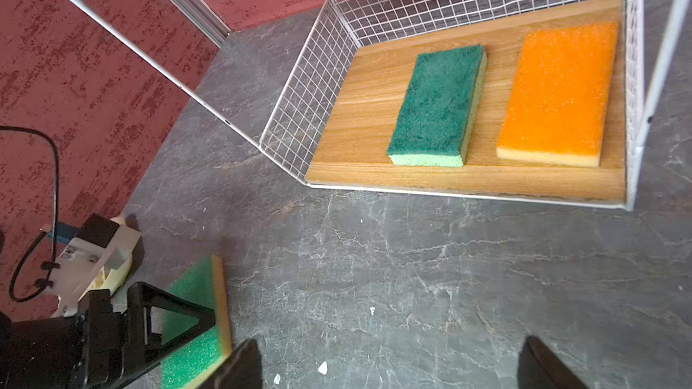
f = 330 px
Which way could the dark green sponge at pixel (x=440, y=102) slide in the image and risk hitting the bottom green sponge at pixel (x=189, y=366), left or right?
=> left
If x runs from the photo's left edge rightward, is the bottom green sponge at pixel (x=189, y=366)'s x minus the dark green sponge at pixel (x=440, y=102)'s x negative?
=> yes
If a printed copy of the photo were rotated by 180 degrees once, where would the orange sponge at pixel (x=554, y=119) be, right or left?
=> left
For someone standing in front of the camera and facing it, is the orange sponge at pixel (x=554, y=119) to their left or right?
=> left
